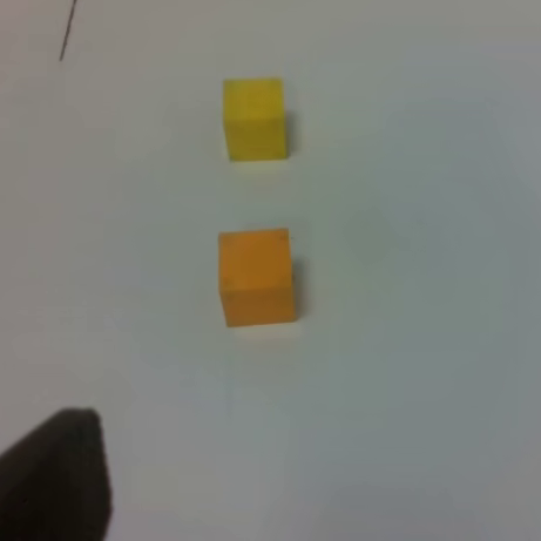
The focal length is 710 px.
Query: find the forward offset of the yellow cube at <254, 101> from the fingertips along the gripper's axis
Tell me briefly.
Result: Approximately 14.8 inches.
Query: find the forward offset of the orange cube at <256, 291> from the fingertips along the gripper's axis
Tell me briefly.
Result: Approximately 9.8 inches.
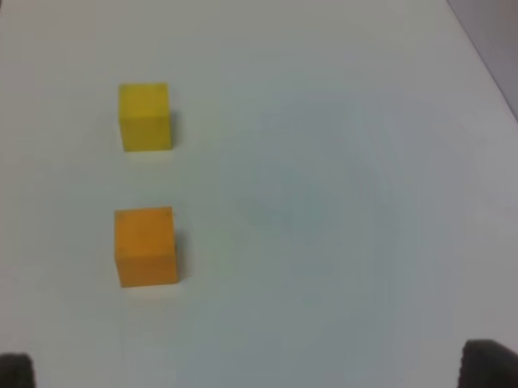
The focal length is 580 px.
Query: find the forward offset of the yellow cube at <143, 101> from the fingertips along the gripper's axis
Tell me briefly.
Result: Approximately 14.8 inches.
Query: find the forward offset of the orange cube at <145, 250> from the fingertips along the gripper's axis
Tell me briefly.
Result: Approximately 9.8 inches.
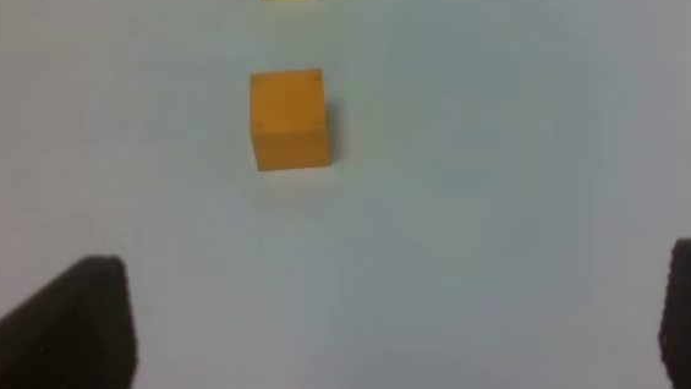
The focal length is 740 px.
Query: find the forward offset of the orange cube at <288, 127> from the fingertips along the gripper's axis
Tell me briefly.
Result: Approximately 9.8 inches.
